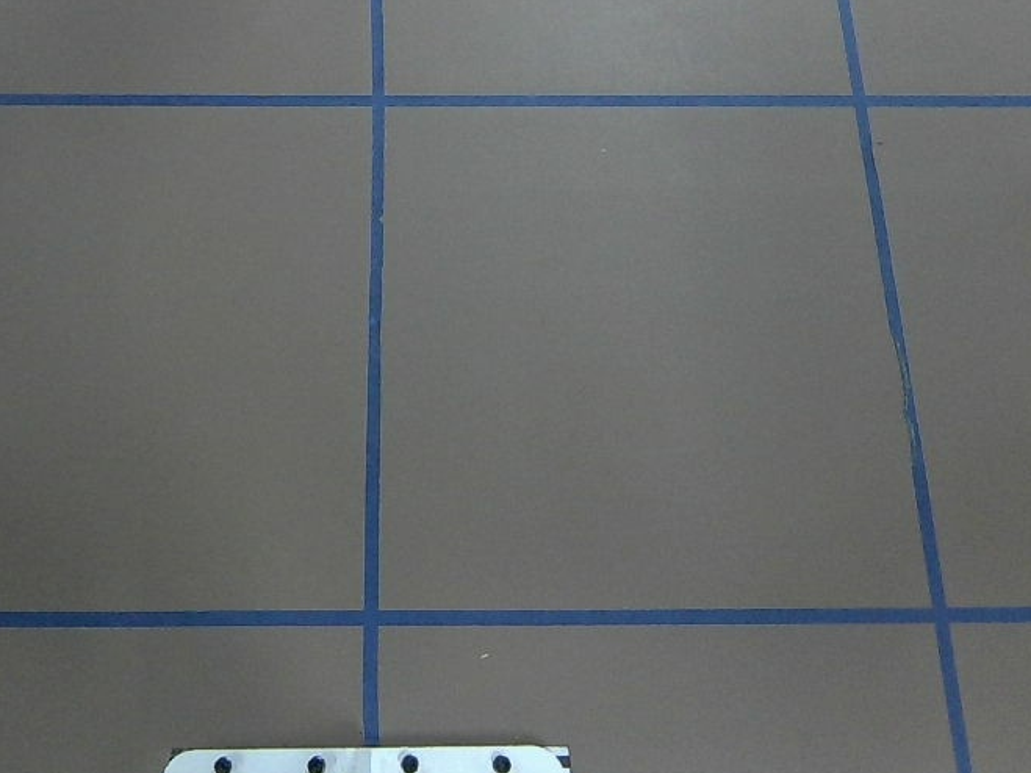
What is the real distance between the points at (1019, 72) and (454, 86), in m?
0.477
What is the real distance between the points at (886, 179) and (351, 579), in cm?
53.1
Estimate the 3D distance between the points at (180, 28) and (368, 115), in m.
0.181
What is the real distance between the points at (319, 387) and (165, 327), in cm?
12.8
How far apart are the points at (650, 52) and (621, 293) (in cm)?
21.8
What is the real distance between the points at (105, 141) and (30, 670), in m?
0.401
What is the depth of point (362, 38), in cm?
92.5
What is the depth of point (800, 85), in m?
0.907
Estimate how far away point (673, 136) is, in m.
0.893
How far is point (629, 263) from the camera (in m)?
0.854
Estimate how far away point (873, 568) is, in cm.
77.4
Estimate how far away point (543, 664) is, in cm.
75.3
